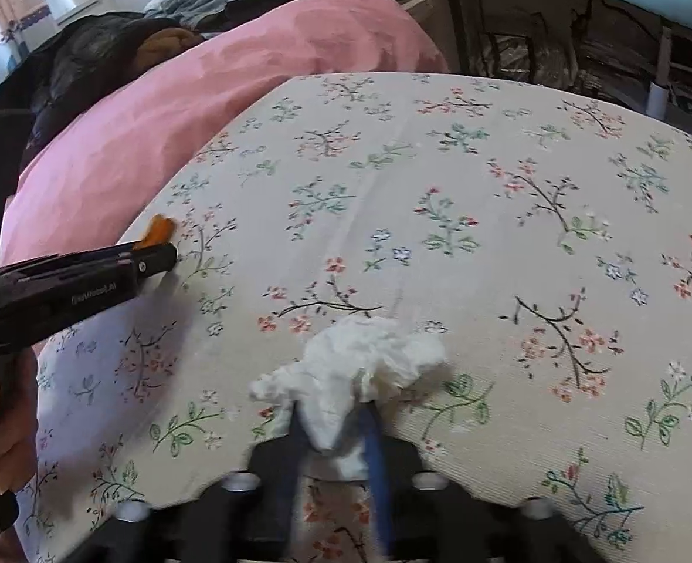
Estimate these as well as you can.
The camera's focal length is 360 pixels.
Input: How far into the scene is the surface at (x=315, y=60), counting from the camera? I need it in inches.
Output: 15.7
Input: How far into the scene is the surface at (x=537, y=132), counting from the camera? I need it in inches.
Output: 8.3
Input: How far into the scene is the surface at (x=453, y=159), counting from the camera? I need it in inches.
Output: 8.3
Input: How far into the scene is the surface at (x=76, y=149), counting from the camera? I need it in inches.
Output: 13.4
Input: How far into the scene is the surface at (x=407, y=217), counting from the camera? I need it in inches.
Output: 7.5
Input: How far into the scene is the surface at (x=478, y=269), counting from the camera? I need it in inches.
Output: 6.3
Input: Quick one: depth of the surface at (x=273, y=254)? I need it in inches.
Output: 7.8
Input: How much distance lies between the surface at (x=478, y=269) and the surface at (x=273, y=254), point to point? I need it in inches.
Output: 4.3
